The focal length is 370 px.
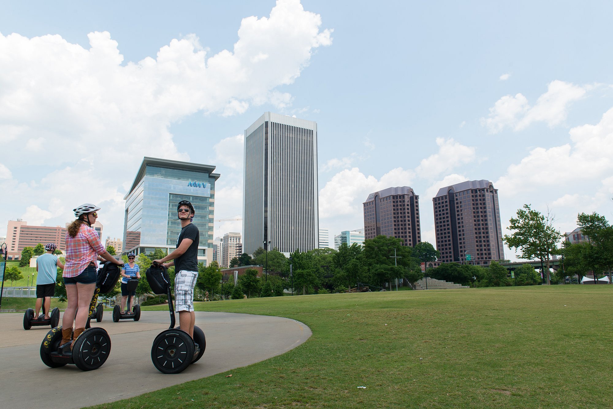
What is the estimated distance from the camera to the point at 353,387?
390 cm

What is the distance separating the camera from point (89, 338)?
5051mm

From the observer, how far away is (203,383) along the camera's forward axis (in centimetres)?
414

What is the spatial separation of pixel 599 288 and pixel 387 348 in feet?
116

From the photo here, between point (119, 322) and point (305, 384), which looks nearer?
point (305, 384)

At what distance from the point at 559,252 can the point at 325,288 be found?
42.3m

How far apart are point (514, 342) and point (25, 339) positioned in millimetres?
9673

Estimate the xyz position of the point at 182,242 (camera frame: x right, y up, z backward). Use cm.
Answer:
(-180, -55, -532)

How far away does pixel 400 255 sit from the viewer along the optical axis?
7644cm

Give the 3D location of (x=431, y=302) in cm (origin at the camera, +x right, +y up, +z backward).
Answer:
(498, -392, -1466)

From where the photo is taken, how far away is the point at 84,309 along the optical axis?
17.2 feet

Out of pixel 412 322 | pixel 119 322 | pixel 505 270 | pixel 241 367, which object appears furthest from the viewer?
pixel 505 270

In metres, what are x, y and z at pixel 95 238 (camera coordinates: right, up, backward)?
(-3.15, -0.51, -5.48)

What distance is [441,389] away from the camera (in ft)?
12.3

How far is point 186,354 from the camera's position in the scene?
4801 mm

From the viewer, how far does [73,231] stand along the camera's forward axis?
533 cm

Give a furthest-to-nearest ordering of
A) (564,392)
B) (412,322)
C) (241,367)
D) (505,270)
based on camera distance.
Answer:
(505,270) > (412,322) > (241,367) > (564,392)

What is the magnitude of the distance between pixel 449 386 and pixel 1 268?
233 feet

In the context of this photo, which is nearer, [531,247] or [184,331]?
[184,331]

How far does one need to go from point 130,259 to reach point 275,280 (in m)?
46.0

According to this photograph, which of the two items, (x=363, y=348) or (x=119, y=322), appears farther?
(x=119, y=322)

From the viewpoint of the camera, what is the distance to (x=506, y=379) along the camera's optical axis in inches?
161

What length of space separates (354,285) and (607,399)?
60.8m
